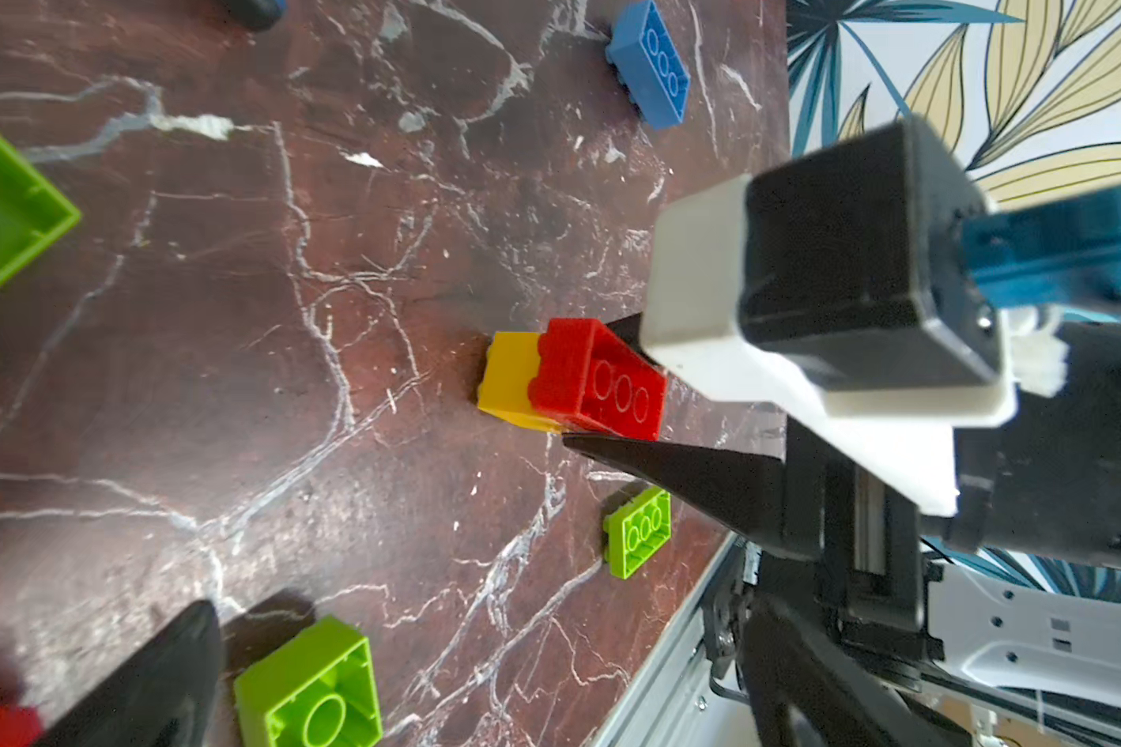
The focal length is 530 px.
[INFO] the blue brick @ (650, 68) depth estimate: 30 centimeters
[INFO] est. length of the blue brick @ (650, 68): 7 centimeters
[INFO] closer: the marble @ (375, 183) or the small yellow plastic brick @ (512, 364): the marble
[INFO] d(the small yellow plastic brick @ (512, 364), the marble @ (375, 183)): 8 centimeters
